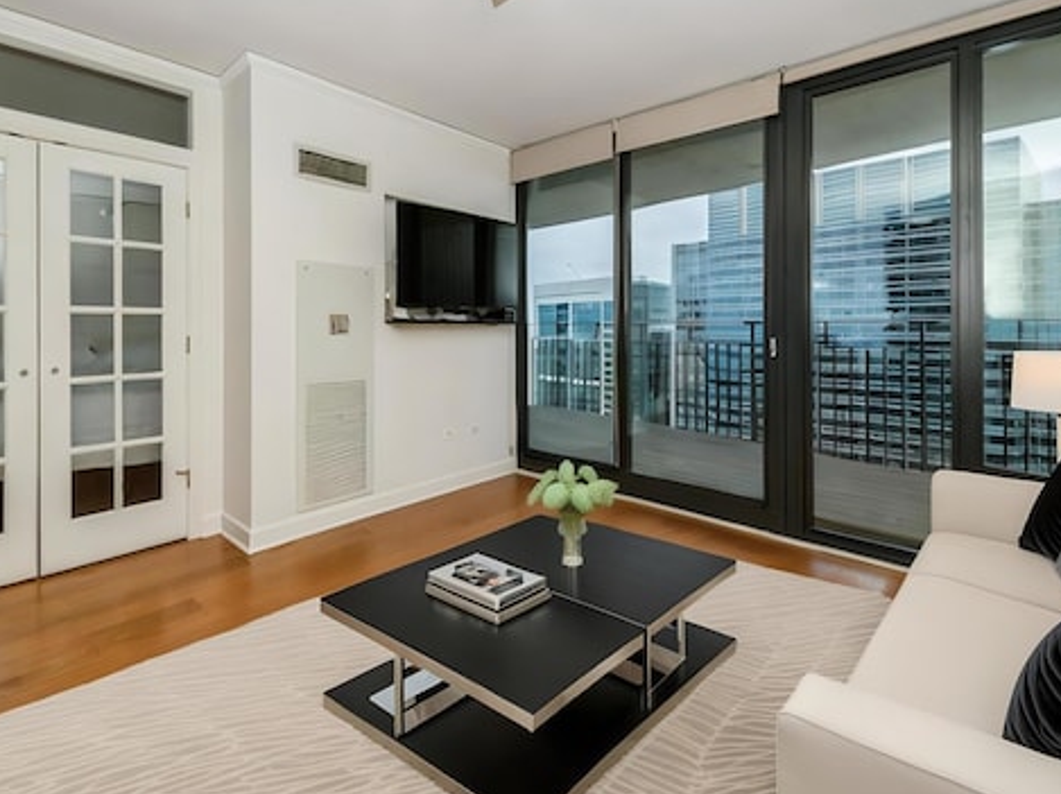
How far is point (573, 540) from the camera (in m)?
1.938
